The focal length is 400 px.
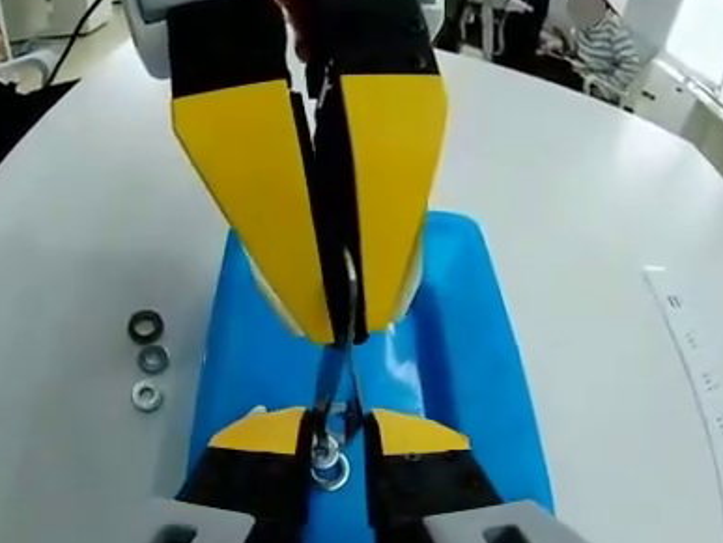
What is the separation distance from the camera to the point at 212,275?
0.685ft

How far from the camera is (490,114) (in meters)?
0.43

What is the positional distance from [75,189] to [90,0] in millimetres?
3239

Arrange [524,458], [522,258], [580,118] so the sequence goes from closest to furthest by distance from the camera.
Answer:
[524,458], [522,258], [580,118]

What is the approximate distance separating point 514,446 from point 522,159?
313 millimetres

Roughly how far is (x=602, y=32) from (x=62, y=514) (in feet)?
7.83

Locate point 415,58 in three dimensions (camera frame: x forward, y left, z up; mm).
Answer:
(67, -11, 40)

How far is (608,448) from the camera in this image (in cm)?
18.3

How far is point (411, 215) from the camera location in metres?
0.07

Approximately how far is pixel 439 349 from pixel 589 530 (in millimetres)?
138

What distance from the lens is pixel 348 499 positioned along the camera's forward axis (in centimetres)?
14.8

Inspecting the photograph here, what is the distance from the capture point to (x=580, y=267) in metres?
0.28

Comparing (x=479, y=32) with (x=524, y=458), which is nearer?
(x=524, y=458)

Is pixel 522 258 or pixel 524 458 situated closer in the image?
pixel 524 458

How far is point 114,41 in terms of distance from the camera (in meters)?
2.06

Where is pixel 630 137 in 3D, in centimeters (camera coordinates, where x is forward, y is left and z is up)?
(53.1, -46.3, 21.5)

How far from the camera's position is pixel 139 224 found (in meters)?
0.22

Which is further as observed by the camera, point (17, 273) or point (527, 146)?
point (527, 146)

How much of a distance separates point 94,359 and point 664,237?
511mm

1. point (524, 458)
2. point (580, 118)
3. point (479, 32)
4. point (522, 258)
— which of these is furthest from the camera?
point (479, 32)

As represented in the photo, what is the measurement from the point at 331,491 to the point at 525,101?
1.760 feet

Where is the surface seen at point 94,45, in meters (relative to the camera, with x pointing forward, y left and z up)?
(1.996, 1.909, 1.576)

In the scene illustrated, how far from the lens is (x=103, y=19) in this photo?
7.347ft
